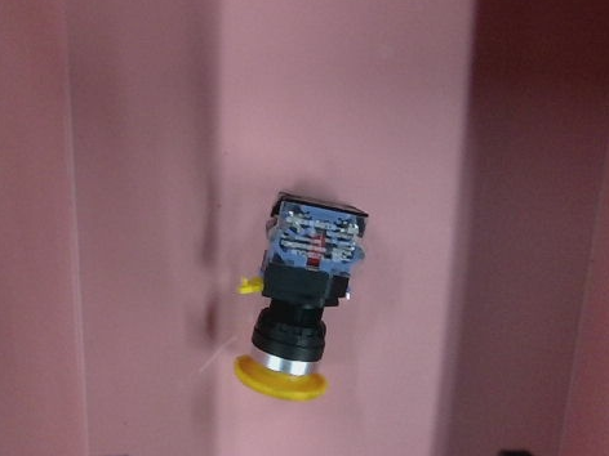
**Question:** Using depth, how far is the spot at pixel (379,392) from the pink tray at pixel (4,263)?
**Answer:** roughly 6.5in

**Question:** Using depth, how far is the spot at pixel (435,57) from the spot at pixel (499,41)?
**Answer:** roughly 1.0in

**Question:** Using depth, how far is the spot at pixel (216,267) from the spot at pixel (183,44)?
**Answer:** roughly 3.5in

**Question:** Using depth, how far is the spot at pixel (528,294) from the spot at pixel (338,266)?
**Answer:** roughly 3.7in

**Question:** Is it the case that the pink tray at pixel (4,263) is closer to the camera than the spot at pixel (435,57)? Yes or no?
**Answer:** yes

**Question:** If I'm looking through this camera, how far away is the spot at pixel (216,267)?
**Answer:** Close to 9.8in.

